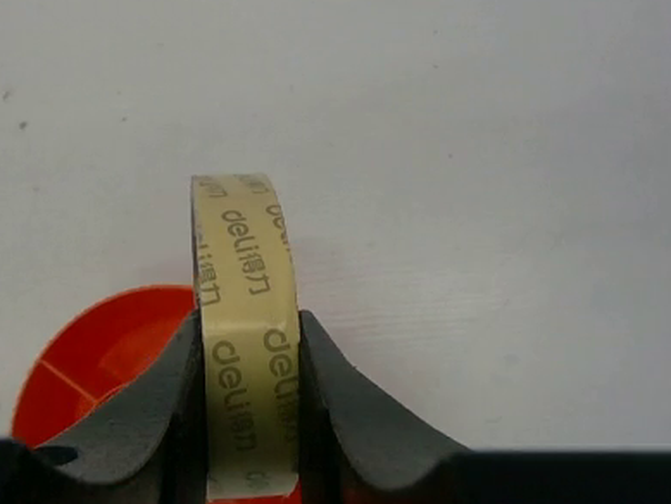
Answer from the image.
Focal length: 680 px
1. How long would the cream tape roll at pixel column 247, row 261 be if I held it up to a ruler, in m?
0.068 m.
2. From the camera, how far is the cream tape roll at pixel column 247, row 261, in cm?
12.9 cm.
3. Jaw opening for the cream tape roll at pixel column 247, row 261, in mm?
17 mm.
